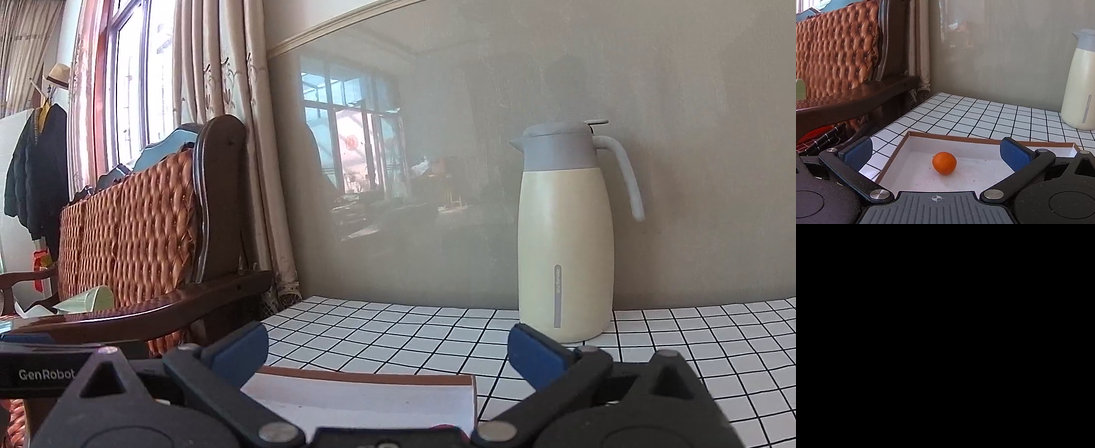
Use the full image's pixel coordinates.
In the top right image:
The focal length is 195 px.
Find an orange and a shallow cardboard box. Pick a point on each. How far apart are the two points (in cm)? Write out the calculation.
Orange: pixel (944, 163), depth ~ 29.4 cm
Shallow cardboard box: pixel (963, 140), depth ~ 34.1 cm
Gap across the image ~ 4.4 cm
Depth gap = 34.1 - 29.4 = 4.7 cm
Distance = sqrt(gap across the image**2 + depth gap**2) = sqrt(4.4**2 + 4.7**2) = 6.4 cm
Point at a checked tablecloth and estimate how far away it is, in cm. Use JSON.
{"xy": [976, 114], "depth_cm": 53.8}
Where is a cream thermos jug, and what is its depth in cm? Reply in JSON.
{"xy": [1089, 81], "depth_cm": 38.7}
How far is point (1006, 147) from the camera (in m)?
0.126
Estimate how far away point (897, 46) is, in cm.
64.6
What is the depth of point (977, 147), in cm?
33.8
